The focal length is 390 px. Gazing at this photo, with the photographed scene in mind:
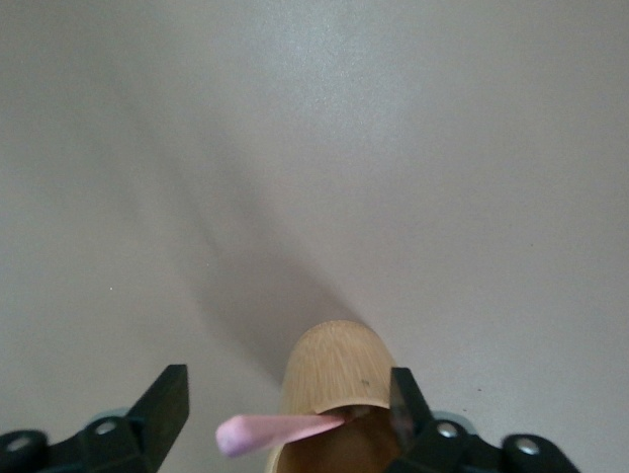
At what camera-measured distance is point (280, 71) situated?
0.273 meters

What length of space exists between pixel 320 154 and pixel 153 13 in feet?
0.494

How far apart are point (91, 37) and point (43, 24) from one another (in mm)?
33

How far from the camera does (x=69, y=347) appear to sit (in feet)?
0.940

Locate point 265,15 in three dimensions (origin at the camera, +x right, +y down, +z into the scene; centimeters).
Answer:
(-3.4, -15.3, 27.0)

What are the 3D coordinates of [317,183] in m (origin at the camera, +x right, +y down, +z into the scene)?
(0.002, -0.037, 0.279)

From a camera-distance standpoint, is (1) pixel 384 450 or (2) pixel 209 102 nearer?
(1) pixel 384 450

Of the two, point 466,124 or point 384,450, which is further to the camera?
point 466,124

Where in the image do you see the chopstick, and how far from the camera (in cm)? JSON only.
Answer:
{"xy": [279, 430], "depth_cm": 11.6}

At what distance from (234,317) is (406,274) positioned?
0.423 ft

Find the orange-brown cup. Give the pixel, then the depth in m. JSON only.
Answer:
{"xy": [336, 366], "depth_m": 0.206}

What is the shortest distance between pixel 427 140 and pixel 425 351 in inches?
6.08

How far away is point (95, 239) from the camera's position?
0.281 metres

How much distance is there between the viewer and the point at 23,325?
0.935 ft

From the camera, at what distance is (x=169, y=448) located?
13.5cm

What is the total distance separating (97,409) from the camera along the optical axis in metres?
0.290

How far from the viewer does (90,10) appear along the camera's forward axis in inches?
10.58

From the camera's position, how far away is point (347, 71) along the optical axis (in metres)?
0.273
